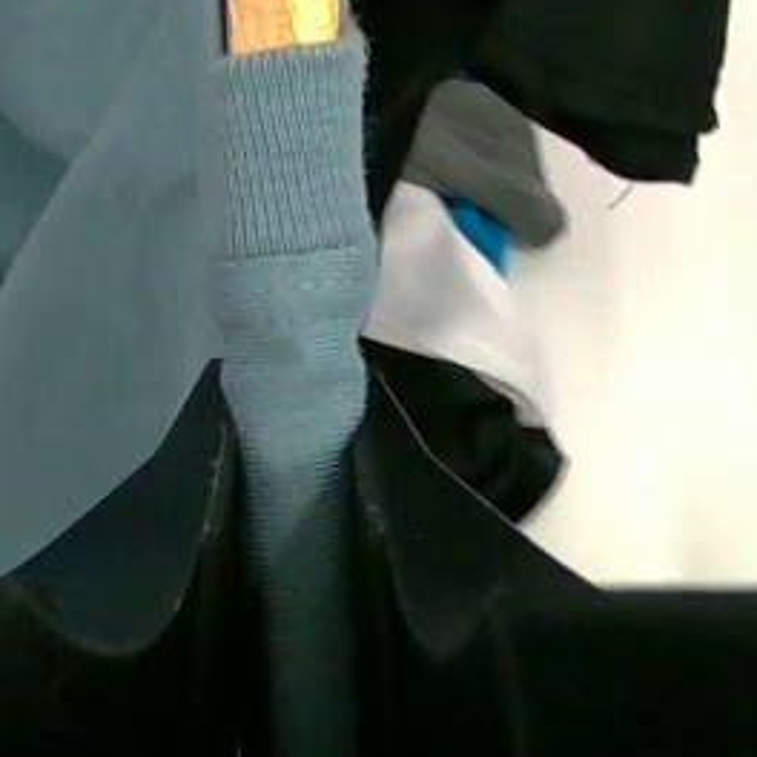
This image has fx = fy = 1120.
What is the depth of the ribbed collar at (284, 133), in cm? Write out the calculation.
Actual size ≈ 1.8 cm
Endpoints: (282, 49), (288, 252)
Apparent size = √((288 − 282)² + (252 − 49)²) = 203 px
Depth = focal length × actual size / apparent size = 1120 × 1.8 / 203 = 9.9 cm
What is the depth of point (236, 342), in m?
0.106
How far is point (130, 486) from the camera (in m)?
0.102
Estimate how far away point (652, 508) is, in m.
0.508
